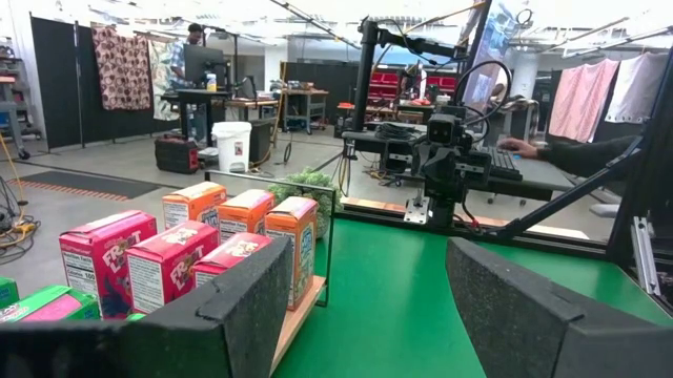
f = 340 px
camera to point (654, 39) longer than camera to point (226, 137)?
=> Yes.
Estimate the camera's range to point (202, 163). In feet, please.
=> 13.9 ft.
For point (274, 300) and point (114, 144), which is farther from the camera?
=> Point (114, 144).
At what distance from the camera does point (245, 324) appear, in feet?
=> 0.2 ft.
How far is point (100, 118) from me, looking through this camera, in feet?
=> 15.9 ft.
